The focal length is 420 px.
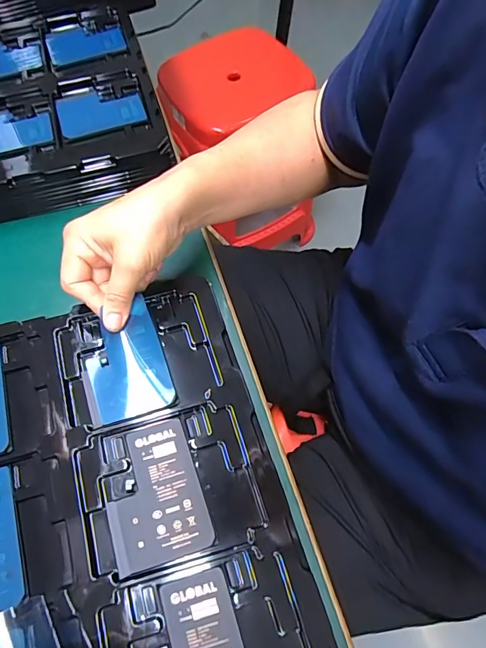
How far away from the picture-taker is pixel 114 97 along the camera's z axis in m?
0.457

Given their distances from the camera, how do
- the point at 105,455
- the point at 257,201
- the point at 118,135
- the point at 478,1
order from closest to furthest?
1. the point at 478,1
2. the point at 105,455
3. the point at 257,201
4. the point at 118,135

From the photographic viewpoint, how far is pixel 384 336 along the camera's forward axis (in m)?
0.337

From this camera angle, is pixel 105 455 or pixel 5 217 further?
pixel 5 217

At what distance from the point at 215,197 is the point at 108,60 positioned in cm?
28.9

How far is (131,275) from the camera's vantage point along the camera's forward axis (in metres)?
0.305

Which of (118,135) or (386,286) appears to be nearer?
(386,286)

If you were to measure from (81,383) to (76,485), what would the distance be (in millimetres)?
77

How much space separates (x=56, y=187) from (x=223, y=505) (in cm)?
33.5

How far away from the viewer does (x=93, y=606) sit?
0.252 m

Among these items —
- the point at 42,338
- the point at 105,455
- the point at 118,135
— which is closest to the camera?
the point at 105,455

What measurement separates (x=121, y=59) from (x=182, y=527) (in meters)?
0.499

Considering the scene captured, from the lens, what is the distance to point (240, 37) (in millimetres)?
1008

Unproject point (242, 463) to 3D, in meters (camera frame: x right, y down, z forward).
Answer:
(-0.002, 0.099, 0.303)

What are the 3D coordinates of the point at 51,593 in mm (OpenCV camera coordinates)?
(-124, 173, 256)

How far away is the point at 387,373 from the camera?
1.162ft

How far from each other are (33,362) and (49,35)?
434 millimetres

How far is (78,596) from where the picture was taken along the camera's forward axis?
0.253m

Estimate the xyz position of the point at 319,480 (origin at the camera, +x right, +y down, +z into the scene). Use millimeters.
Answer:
(82, 177, 492)

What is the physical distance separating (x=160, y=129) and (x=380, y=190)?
23.7 centimetres

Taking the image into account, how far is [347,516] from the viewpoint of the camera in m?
0.455

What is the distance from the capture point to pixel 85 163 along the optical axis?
399mm
